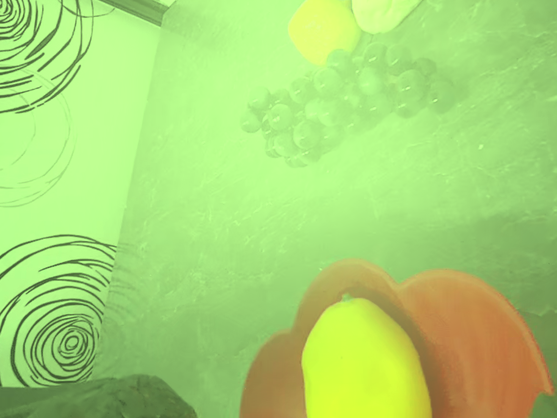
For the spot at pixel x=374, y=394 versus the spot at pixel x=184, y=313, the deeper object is the spot at pixel x=184, y=313.
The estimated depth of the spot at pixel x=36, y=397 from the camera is 9.1 inches.
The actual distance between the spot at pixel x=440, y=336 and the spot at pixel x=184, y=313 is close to 13.9 inches.
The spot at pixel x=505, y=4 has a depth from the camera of 11.1 inches.
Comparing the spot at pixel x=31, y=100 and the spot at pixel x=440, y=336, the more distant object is the spot at pixel x=31, y=100.
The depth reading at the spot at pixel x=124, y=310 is 27.5 inches.
